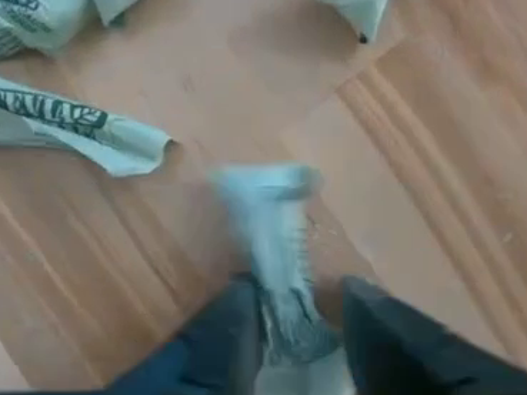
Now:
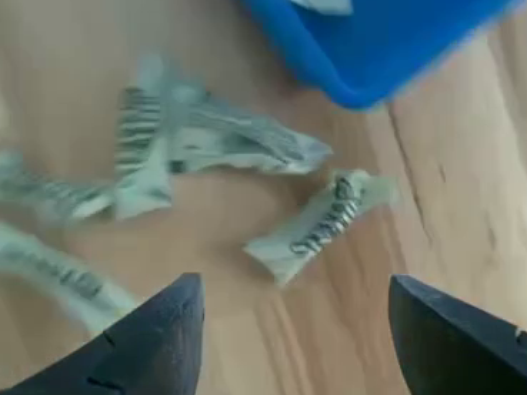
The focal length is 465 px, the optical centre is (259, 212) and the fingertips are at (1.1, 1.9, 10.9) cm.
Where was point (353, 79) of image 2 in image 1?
out of view
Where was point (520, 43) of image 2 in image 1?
out of view
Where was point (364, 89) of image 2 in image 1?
out of view
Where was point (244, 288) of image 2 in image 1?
[315, 69]
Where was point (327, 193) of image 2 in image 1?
out of view
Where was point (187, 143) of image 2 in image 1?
out of view
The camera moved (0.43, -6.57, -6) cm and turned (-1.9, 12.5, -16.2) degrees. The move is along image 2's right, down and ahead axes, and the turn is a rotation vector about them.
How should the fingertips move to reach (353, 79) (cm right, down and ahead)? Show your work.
Same point in image 1: out of view, so can't triangulate
Depth by eye ≈ 11.4 cm
Right of the camera = (x − centre x) × depth ÷ focal length = (353 − 259) × 11.4 ÷ 465 = 2.3 cm
Down from the camera = (y − centre y) × depth ÷ focal length = (79 − 212) × 11.4 ÷ 465 = -3.3 cm
Offset = (right, down, depth) − fingertips = (2.3, -3.3, 11.4) − (1.1, 1.9, 10.9) = (1.2, -5.2, 0.5) cm
Between the fingers? no
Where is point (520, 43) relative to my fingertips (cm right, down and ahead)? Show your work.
Same point in image 1: out of view, so can't triangulate
Depth by eye ≈ 17.4 cm
Right of the camera ≈ 9.9 cm
Down from the camera ≈ -6.4 cm
Offset = (right, down, depth) − fingertips = (9.9, -6.4, 17.4) − (1.1, 1.9, 10.9) = (8.8, -8.3, 6.5) cm
Between the fingers? no
